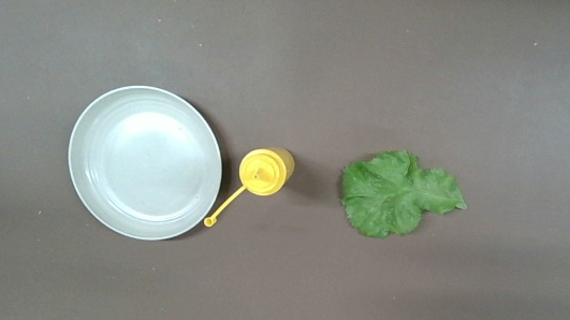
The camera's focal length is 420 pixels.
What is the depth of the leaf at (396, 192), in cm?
56.6
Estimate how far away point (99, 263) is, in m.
0.587
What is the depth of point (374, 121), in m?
0.549
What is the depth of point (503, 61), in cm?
53.5
